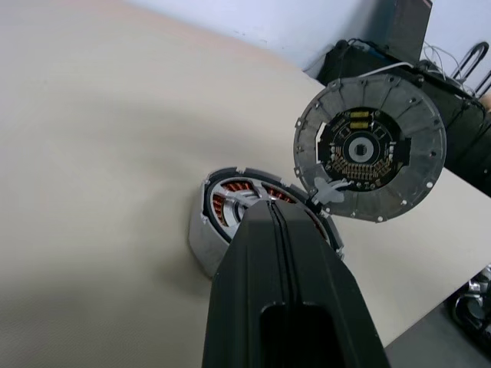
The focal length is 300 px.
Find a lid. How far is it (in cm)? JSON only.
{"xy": [370, 141], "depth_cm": 15.8}
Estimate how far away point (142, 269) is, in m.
0.148
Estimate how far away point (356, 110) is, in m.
0.158
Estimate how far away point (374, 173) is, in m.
0.160
